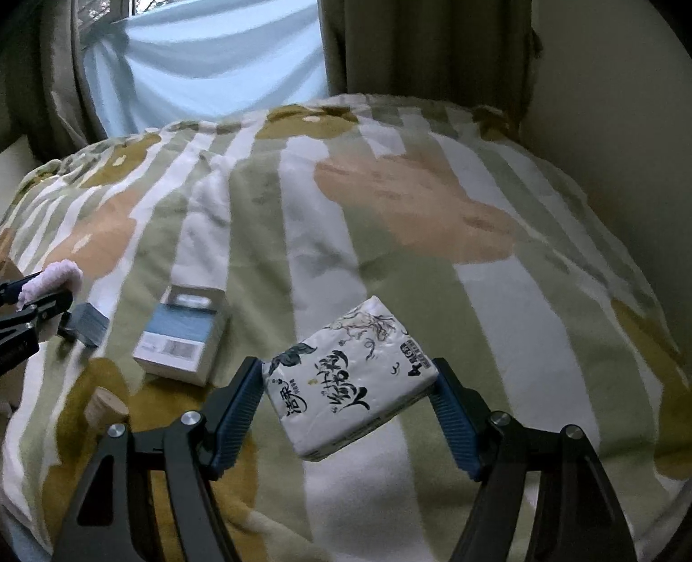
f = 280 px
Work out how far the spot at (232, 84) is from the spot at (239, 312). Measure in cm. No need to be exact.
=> about 113 centimetres
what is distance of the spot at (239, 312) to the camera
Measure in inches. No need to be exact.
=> about 10 inches
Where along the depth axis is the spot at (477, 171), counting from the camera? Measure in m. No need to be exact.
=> about 0.42 metres
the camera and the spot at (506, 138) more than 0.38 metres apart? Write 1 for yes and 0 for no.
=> 1
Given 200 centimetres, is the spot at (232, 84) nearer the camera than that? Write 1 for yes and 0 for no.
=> 1
